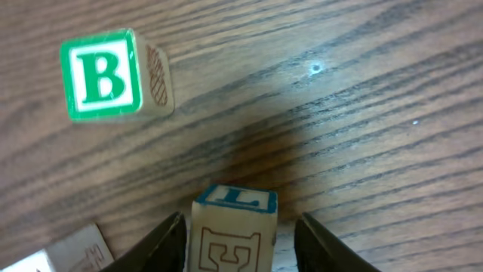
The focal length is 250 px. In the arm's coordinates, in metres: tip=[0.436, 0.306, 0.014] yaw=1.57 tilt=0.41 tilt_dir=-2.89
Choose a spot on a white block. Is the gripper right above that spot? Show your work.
White block: at (234, 211)
Going straight down, the gripper lands at: (238, 224)
Gap right in the picture ~ 0.000 m
Gap up in the picture ~ 0.009 m
Picture right, in the arm's axes = (cos(yaw), sin(yaw)) = (cos(1.57), sin(1.57)) = (0.001, 1.000)
Picture up, in the arm's axes = (-sin(yaw), cos(yaw)) = (-1.000, 0.001)
Move = gap right * picture right + gap up * picture up = 0.000 * (0.001, 1.000) + 0.009 * (-1.000, 0.001) = (-0.009, 0.000) m
New position = tip + move = (0.436, 0.306) + (-0.009, 0.000) = (0.427, 0.306) m
Length of the move = sqrt((-0.009)**2 + 0.000**2) = 0.009 m
Lined up (within 0.02 m)? 0.009 < 0.02, so yes
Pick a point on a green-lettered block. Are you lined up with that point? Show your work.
Green-lettered block: at (115, 64)
Going straight down, the gripper lands at: (238, 224)
Gap right in the picture ~ -0.043 m
Gap up in the picture ~ 0.060 m
Picture right, in the arm's axes = (cos(yaw), sin(yaw)) = (cos(1.57), sin(1.57)) = (0.001, 1.000)
Picture up, in the arm's axes = (-sin(yaw), cos(yaw)) = (-1.000, 0.001)
Move = gap right * picture right + gap up * picture up = -0.043 * (0.001, 1.000) + 0.060 * (-1.000, 0.001) = (-0.060, -0.043) m
New position = tip + move = (0.436, 0.306) + (-0.060, -0.043) = (0.376, 0.263) m
Length of the move = sqrt((-0.060)**2 + (-0.043)**2) = 0.074 m
Lined up (within 0.02 m)? 0.074 >= 0.02, so no
